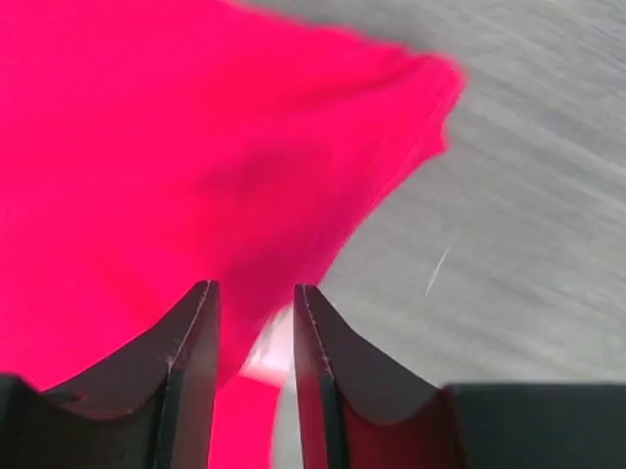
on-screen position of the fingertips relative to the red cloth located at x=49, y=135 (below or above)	below
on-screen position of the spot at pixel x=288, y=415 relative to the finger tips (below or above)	below
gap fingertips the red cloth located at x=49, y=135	0.078 m
